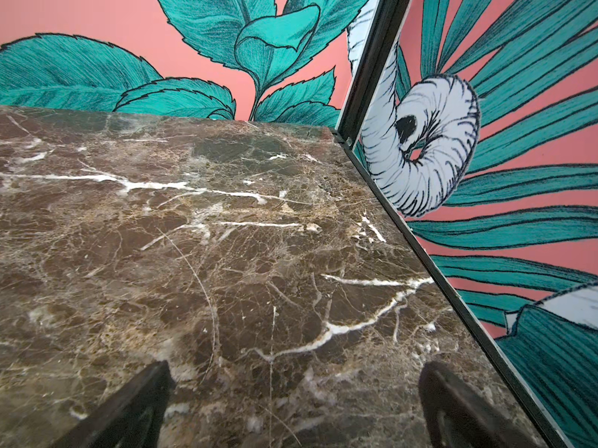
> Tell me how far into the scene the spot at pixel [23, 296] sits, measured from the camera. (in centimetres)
16.2 centimetres
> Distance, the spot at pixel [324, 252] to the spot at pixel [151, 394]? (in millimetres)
185 millimetres
